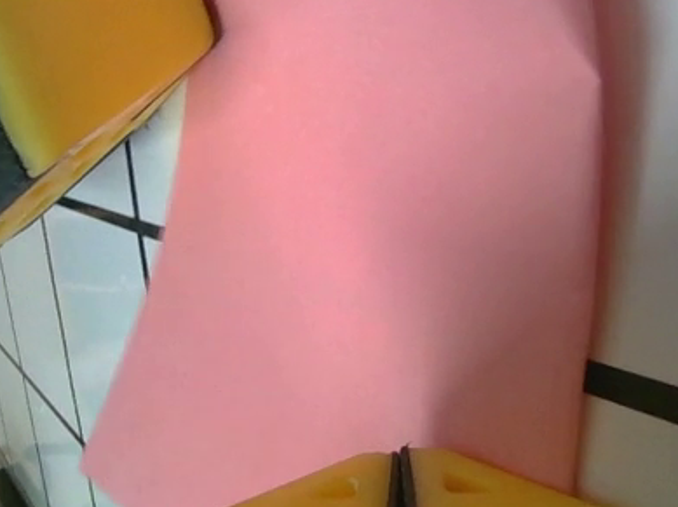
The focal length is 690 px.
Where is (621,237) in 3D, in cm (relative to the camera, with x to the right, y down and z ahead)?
(2.7, -0.2, 6.5)

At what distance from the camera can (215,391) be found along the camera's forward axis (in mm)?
157

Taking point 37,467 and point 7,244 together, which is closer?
point 7,244

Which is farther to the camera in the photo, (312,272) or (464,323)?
(312,272)

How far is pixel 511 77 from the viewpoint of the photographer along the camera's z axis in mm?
72

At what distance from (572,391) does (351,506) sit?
27mm

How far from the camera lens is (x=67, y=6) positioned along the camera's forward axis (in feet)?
0.336

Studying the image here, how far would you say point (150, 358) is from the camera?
187 mm

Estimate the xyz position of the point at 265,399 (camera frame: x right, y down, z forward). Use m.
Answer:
(-0.014, 0.029, 0.137)

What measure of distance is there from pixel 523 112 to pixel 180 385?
0.416 feet

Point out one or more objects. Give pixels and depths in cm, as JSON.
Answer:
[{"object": "paper", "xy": [389, 173], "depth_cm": 9.2}]

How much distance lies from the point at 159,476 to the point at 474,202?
6.22 inches

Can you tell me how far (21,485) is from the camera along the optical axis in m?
0.442

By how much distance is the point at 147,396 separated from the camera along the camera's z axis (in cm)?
19.7

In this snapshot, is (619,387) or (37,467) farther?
(37,467)

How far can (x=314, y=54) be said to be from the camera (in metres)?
0.099

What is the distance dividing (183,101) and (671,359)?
10.6cm

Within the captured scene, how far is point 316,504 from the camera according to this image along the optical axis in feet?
0.246
